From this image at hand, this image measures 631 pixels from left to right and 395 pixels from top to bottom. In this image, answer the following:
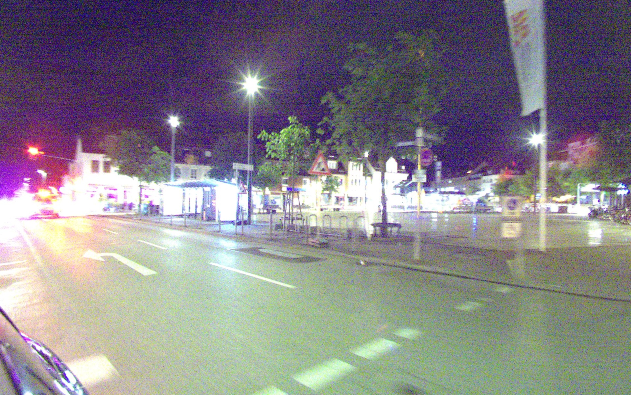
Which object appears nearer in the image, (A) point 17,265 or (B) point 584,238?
(A) point 17,265

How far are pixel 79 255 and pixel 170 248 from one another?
89.0 inches

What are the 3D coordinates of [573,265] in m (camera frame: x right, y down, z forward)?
(5.96, 1.52, 7.42)

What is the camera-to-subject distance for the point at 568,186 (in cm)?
5496

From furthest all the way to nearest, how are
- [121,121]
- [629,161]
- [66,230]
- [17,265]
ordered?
[121,121] > [629,161] > [66,230] > [17,265]

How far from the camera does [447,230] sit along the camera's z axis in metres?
15.2

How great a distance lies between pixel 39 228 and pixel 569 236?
80.5ft

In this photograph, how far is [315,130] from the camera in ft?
40.7

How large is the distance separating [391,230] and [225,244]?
6120 mm

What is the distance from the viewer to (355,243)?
10682 millimetres

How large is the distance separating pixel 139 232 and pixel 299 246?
8.77 meters

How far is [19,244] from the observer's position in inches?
428

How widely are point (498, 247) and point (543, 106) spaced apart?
161 inches

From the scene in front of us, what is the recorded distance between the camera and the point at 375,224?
12.0 meters

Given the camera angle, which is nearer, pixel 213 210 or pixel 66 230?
pixel 66 230

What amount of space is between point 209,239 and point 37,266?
236 inches

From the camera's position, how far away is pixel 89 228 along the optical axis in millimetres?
16555

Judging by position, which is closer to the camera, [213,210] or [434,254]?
[434,254]

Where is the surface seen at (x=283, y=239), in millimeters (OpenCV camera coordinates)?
(-1006, 1550, 12063)

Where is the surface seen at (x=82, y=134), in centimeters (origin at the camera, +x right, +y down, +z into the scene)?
(-2825, -741, 4066)

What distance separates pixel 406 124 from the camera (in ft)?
33.5

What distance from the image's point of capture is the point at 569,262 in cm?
772

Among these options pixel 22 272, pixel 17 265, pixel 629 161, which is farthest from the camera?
pixel 629 161
